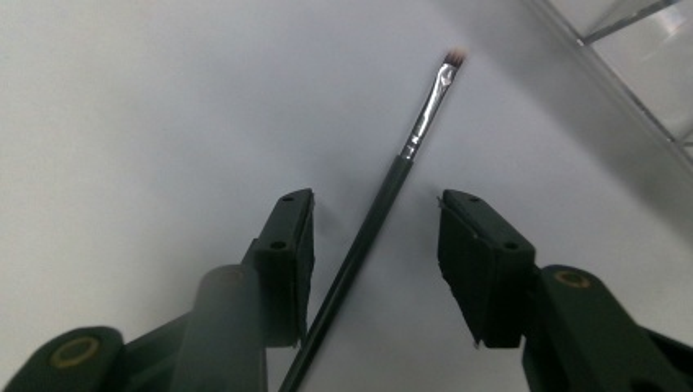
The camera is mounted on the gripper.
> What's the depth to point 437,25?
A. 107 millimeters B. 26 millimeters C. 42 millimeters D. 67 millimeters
A. 107 millimeters
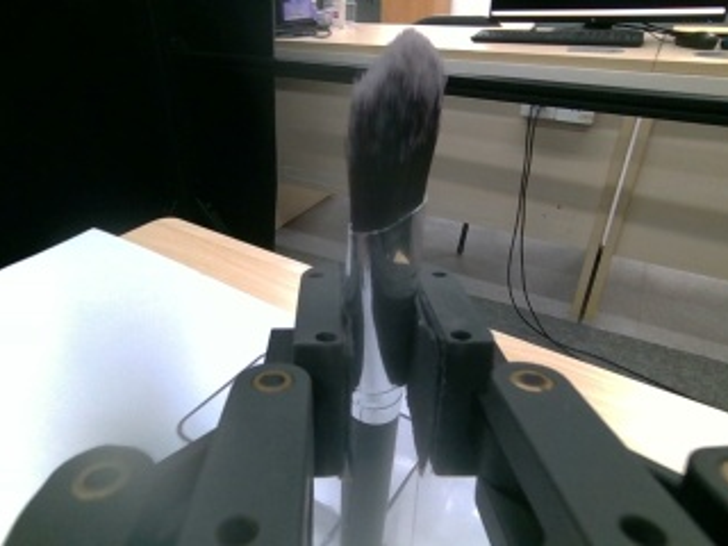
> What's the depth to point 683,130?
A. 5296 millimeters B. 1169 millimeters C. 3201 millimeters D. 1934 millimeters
B. 1169 millimeters
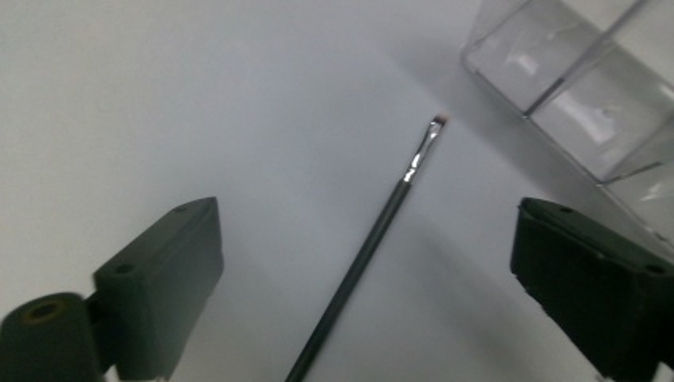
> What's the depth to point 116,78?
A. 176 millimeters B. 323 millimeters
A. 176 millimeters
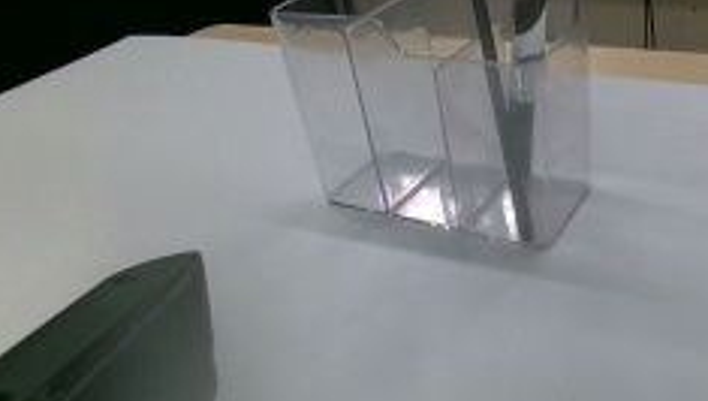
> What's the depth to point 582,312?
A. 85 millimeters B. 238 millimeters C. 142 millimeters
B. 238 millimeters
